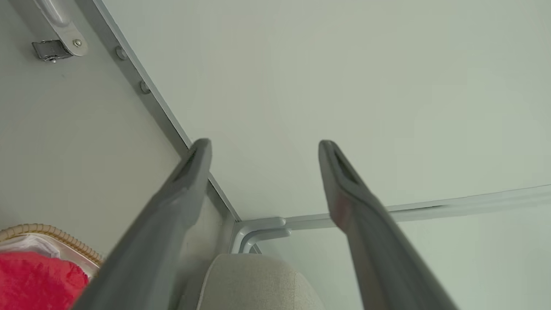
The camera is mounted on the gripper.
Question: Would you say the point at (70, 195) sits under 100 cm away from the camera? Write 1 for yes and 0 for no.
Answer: 1

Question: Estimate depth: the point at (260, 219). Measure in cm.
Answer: 94.5 cm.

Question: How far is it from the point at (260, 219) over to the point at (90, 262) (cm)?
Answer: 63.1 cm.

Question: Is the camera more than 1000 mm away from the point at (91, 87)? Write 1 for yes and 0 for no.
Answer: 0

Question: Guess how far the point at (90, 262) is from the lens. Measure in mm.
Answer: 352 mm.

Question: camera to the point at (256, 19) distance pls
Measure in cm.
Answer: 50.0 cm.

